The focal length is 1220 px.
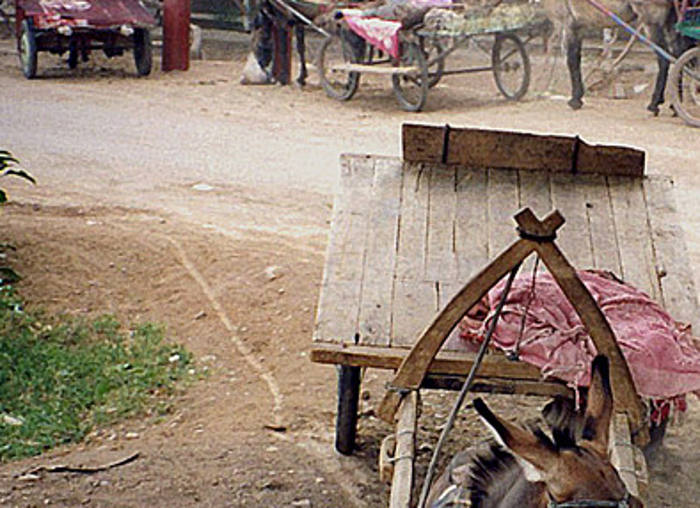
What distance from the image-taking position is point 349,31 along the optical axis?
48.4ft

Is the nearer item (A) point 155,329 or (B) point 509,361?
(B) point 509,361

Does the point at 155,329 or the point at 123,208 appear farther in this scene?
the point at 123,208

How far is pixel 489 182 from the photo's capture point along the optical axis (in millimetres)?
5545

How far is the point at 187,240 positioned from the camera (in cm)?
823

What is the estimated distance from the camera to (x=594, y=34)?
16.6 metres

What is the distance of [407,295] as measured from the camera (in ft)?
15.1

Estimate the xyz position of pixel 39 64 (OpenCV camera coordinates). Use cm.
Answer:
(-418, -255, 1722)

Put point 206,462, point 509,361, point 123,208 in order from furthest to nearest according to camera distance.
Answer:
point 123,208
point 206,462
point 509,361

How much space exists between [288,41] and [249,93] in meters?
1.06

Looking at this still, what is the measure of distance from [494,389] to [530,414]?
1813mm

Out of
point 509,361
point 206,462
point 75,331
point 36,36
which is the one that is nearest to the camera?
point 509,361

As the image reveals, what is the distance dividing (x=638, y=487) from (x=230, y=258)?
4.45m

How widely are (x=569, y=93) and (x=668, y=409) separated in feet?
38.1

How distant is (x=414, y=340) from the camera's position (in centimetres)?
431

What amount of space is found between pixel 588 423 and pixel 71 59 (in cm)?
1380

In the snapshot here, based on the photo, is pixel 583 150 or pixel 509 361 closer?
pixel 509 361

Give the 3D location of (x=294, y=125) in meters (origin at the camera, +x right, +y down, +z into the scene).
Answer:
(-0.58, -1.35, 13.06)

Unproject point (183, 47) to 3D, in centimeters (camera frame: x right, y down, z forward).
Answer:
(-221, -276, 1686)

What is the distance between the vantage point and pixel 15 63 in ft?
56.8

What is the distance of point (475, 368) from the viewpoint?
363cm

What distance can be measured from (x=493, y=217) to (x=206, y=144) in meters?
6.79

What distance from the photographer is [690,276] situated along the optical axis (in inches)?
188
